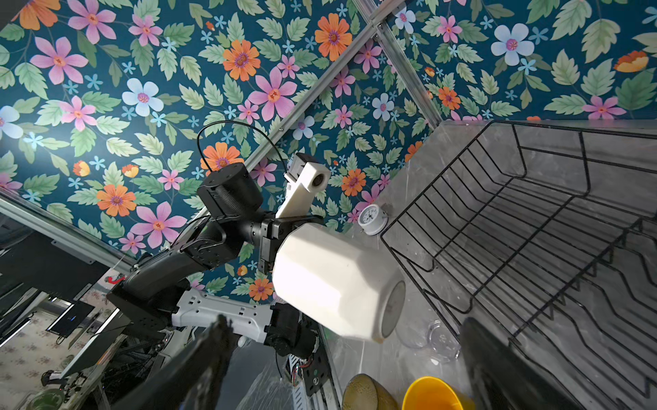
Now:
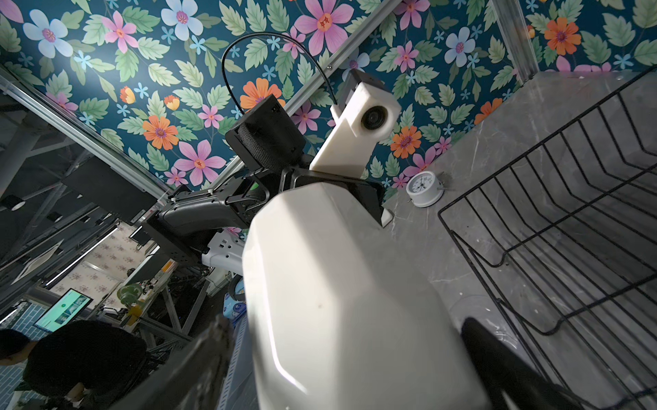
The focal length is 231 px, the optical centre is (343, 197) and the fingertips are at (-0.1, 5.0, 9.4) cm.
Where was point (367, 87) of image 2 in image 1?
[312, 164]
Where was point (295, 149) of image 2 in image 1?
[258, 201]
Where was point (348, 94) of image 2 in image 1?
[300, 168]
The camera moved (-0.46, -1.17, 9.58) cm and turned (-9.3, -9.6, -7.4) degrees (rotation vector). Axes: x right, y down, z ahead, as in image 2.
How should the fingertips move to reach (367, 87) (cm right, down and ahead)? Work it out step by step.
In image 1: (312, 164)
Lens distortion: small, but non-square pixels can throw off triangulation
Depth ~ 16.8 cm
Right of the camera ~ 1.7 cm
Down from the camera ~ -7.5 cm
Offset = (right, down, depth) - fingertips = (1.7, -7.5, 16.8) - (-0.1, 5.0, 9.4) = (1.8, -12.5, 7.4) cm
Is that point where the fingertips would close? no
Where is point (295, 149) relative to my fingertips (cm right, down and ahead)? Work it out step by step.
In image 1: (258, 201)
Lens distortion: small
Corrected for the turn = (258, 201) rotated by (9.3, 9.6, 7.4) degrees = (301, 156)
Shift in y = 156 - 149 = 7 px, too small to triangulate
Depth ~ 25.3 cm
Right of the camera ~ -5.3 cm
Down from the camera ~ -5.0 cm
Offset = (right, down, depth) - fingertips = (-5.3, -5.0, 25.3) - (-0.1, 5.0, 9.4) = (-5.2, -10.0, 15.9) cm
Is that point where the fingertips would close? no
